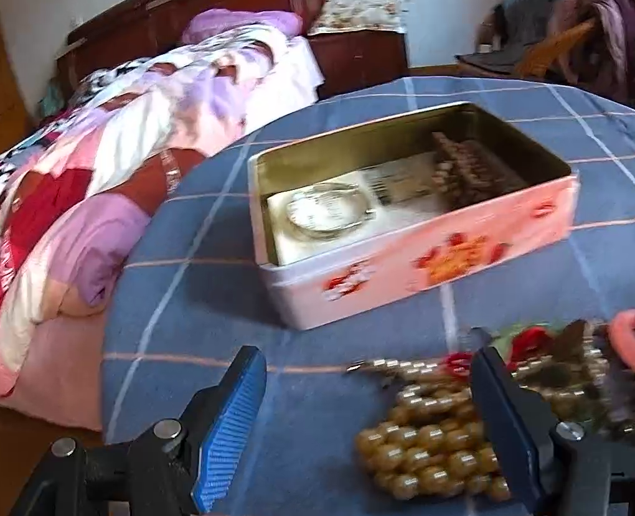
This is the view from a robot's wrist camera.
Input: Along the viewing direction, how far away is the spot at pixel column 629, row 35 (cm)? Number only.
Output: 68.2
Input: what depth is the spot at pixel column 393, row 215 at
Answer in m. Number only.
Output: 0.269
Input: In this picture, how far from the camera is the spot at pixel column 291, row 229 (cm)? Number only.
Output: 27.8
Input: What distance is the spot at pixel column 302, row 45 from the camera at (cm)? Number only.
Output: 175.5
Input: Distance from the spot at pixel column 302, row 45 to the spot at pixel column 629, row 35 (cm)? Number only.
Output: 151.6
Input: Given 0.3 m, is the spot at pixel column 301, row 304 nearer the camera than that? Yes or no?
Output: yes
